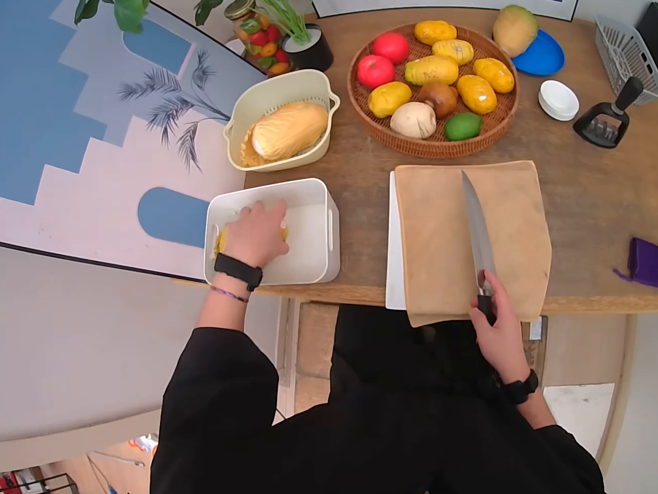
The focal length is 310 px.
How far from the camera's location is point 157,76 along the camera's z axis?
1.576 ft

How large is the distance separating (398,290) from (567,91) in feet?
1.791

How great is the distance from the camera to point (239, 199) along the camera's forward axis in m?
0.582

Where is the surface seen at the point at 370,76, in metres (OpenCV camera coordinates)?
(0.077, -0.341, 0.553)

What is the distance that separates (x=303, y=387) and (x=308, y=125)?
1.090 m

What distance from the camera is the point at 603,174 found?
1.408 feet

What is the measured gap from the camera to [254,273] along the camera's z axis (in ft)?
1.296

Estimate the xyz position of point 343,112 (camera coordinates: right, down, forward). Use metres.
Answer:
(0.028, -0.292, 0.632)

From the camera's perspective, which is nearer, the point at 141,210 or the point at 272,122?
the point at 141,210

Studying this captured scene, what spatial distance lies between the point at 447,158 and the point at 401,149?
0.089 metres

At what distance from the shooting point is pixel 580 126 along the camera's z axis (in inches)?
17.47

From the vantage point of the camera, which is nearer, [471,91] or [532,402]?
[532,402]

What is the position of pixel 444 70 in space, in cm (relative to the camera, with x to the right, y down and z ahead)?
(21.6, -34.4, 50.5)

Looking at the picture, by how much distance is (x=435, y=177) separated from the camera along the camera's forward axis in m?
0.520

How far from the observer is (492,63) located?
0.482 m

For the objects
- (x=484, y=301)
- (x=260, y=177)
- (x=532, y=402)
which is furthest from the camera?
(x=260, y=177)

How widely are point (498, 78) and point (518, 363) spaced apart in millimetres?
504

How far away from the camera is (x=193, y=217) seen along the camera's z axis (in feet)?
1.772

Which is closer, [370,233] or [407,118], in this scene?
[407,118]

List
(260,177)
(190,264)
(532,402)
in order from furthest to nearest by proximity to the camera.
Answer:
(260,177)
(190,264)
(532,402)

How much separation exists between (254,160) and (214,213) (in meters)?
0.137

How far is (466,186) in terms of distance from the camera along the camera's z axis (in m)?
0.456

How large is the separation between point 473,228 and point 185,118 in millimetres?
572
